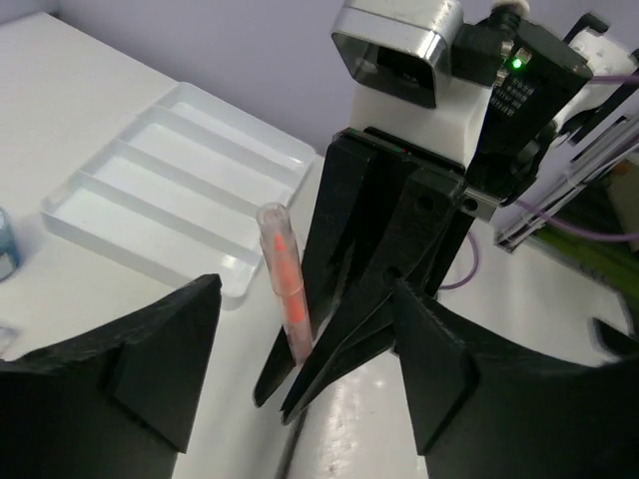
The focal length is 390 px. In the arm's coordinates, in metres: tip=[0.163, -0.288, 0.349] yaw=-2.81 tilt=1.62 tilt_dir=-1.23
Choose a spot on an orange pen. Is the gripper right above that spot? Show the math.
Orange pen: pixel (278, 241)
Spot straight below the gripper: (278, 331)
Gap right in the picture ≈ -0.020 m
Gap up in the picture ≈ -0.018 m, ignoring height (the point only appears above the landing spot because of the viewpoint)
Picture right, in the arm's axes = (cos(yaw), sin(yaw)) = (cos(-2.81), sin(-2.81)) = (-0.946, -0.326)
Picture up, in the arm's axes = (-sin(yaw), cos(yaw)) = (0.326, -0.946)
Move = gap right × picture right + gap up × picture up = -0.020 × (-0.946, -0.326) + (-0.018) × (0.326, -0.946) = (0.013, 0.024) m
New position = tip + move = (0.163, -0.288) + (0.013, 0.024) = (0.176, -0.264) m
Distance to move = √(0.013² + 0.024²) = 0.027 m
Lined up (within 0.02 m)? 0.027 ≥ 0.02, so no
